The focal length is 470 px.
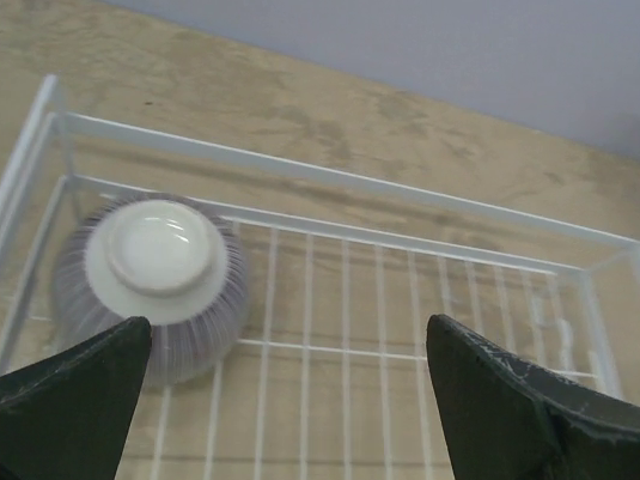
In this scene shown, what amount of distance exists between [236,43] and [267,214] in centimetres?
23.5

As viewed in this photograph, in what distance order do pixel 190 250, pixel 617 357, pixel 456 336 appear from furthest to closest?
pixel 617 357 > pixel 190 250 > pixel 456 336

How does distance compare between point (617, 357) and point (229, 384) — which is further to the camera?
point (617, 357)

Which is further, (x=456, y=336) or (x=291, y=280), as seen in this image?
(x=291, y=280)

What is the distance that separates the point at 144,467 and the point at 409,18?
434 millimetres

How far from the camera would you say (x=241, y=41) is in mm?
463

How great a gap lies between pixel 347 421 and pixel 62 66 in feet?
1.166

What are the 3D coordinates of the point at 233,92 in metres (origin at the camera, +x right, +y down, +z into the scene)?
(-0.079, -0.134, 0.426)

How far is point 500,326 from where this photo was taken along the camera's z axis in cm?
40.6

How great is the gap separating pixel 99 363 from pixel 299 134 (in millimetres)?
345

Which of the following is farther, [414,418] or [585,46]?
[585,46]

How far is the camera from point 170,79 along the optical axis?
0.407 meters

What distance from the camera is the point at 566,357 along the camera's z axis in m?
0.415

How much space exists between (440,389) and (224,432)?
198mm

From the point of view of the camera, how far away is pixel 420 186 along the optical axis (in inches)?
17.84

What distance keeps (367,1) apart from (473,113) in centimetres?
18.5

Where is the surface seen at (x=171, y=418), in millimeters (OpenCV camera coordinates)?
(-91, 110, 281)

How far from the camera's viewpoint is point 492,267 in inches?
17.14

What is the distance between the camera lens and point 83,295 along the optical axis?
214mm

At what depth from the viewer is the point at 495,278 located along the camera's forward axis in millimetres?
431

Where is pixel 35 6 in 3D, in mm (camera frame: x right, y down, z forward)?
(-244, -200, 394)

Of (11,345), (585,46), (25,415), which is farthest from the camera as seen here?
(585,46)

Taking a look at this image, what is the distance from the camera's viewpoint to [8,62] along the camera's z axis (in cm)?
35.9
